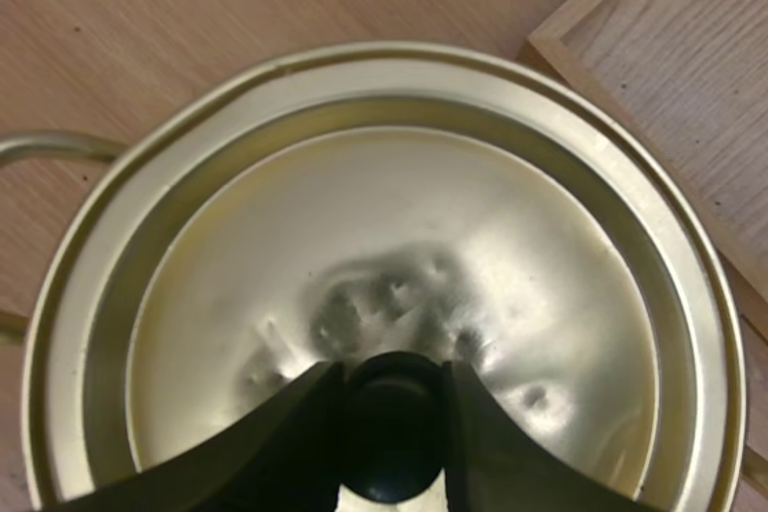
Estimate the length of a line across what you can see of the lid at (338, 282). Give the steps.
Actual size ≈ 16.3 cm
Opposite edges: (55, 259), (734, 316)
Apparent size = sqrt((734 - 55)^2 + (316 - 259)^2) = 681 px
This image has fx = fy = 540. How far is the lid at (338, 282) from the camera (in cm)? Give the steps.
Depth = focal length * actual size / apparent size = 540 * 16.3 / 681 = 12.9 cm
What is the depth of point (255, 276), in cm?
13.8
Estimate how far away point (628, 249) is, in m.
0.139
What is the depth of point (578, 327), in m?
0.141
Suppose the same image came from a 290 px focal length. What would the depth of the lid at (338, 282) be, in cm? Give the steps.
Depth = focal length * actual size / apparent size = 290 * 16.3 / 681 = 6.9 cm
